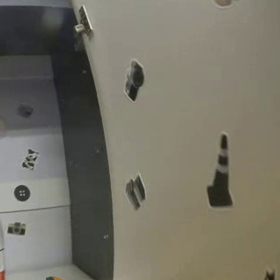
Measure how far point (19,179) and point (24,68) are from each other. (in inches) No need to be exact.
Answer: 14 inches
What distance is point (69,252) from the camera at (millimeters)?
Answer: 645 millimeters
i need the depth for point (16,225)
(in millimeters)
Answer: 602 millimeters
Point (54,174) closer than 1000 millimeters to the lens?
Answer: yes
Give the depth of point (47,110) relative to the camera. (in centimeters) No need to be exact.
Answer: 71 centimeters
